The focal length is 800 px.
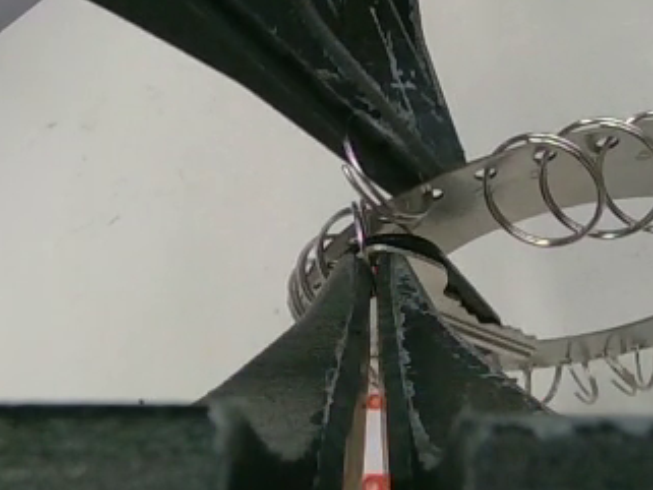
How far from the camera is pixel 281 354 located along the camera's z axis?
0.323 feet

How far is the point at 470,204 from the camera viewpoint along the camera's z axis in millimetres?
151

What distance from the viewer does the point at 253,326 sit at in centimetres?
46.9

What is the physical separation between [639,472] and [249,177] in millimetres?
484

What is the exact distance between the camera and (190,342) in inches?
19.59

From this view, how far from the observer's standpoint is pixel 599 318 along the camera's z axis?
34.4 cm

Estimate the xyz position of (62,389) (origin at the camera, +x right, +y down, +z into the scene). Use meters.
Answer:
(-0.178, 0.097, 0.561)

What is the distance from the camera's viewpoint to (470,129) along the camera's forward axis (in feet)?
1.362

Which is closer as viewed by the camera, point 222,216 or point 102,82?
point 222,216

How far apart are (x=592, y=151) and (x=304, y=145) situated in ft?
1.159

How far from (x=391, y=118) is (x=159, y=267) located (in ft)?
1.355

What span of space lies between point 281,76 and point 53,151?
22.31 inches

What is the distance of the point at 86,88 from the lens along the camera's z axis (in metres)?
0.663

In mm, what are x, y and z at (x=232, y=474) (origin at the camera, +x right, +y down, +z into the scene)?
(-4, 10, 35)

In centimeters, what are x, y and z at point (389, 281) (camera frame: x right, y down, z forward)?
(1.0, 0.6, 12.8)

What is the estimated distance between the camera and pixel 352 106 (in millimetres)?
142

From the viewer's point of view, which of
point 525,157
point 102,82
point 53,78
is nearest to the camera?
point 525,157

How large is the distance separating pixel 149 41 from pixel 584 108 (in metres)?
0.376

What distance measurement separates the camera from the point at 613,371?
332 mm

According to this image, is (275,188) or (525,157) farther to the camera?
(275,188)

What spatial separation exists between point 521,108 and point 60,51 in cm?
47.1

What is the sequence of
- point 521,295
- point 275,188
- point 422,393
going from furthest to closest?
point 275,188
point 521,295
point 422,393

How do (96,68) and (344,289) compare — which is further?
(96,68)
